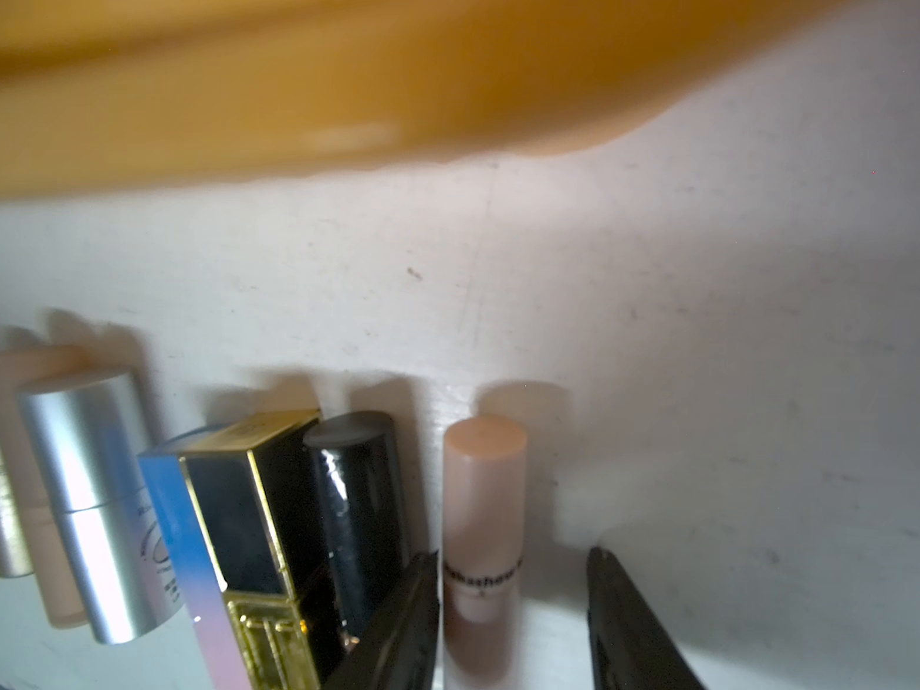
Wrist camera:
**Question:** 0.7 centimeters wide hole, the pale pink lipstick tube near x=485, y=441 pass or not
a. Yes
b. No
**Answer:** b

